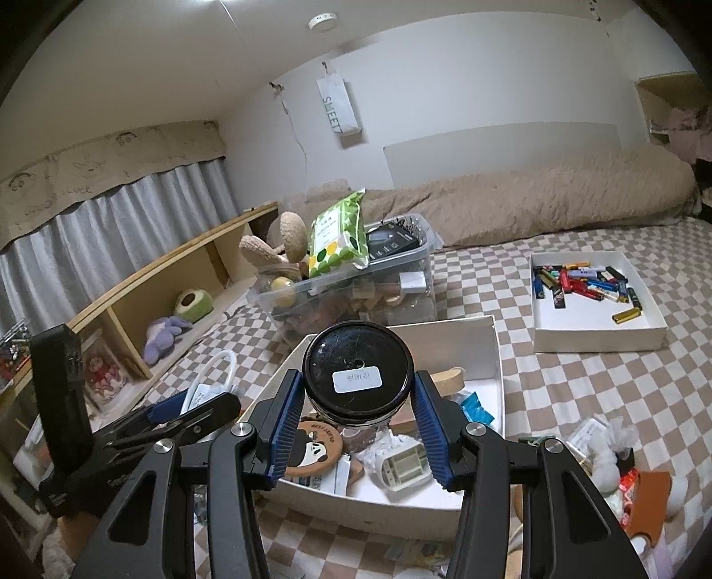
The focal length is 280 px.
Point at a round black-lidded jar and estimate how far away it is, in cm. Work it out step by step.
Position in the image: (357, 370)
Edge pixels: (303, 373), (414, 373)
Apparent span = 414 - 303 = 111 px
True span: about 4.5 cm
Distance from the camera = focal length * true span / apparent span = 280 * 4.5 / 111 = 11.4 cm
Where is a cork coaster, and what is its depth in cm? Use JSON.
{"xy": [317, 445], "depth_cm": 31.0}
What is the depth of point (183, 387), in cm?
59.4
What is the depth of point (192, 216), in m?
1.11
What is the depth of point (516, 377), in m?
0.37
